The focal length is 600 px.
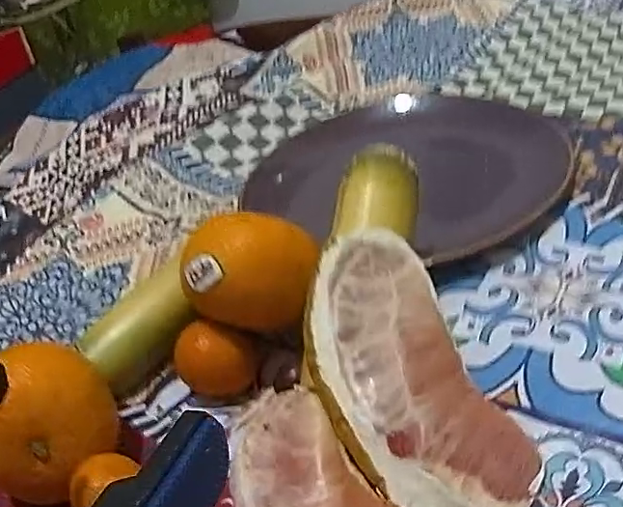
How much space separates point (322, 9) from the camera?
166.9cm

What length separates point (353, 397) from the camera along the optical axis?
184mm

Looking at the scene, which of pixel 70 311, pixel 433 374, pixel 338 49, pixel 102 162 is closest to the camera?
pixel 433 374

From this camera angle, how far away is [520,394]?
210 millimetres

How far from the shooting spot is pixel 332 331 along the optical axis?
194mm

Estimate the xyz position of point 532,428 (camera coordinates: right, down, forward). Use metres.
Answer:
(0.078, 0.063, 0.197)

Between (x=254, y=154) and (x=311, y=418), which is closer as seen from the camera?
(x=311, y=418)

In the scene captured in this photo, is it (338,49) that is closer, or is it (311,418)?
(311,418)

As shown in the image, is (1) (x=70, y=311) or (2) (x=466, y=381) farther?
(1) (x=70, y=311)

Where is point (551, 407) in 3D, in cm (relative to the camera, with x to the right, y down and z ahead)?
(8.6, 5.7, 20.1)

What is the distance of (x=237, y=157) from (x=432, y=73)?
0.18 meters

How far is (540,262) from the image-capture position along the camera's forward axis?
0.865ft

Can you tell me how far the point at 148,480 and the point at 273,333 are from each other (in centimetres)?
15.9

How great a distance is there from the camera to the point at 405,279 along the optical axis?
0.21 m

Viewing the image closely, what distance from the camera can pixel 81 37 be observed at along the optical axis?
1.54 metres

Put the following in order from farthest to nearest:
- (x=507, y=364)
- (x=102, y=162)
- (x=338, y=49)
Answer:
(x=338, y=49) > (x=102, y=162) > (x=507, y=364)

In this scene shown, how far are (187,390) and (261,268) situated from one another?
0.245 feet

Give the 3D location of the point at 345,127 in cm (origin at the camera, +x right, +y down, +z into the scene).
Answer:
(2.2, -8.7, 40.8)

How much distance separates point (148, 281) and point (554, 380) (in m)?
0.19

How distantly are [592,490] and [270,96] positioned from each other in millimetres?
374

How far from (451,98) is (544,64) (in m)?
0.12

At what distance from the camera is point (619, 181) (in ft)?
0.95

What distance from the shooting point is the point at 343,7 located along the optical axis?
1637 mm
